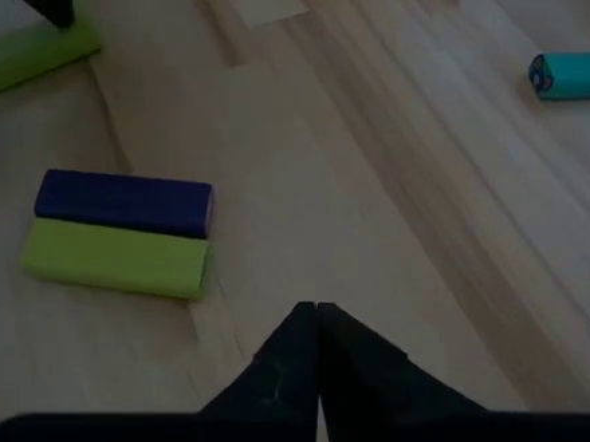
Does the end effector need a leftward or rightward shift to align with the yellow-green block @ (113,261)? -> Left.
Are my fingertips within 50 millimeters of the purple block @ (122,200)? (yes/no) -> No.
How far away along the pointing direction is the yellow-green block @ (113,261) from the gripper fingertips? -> 6.9 centimeters.
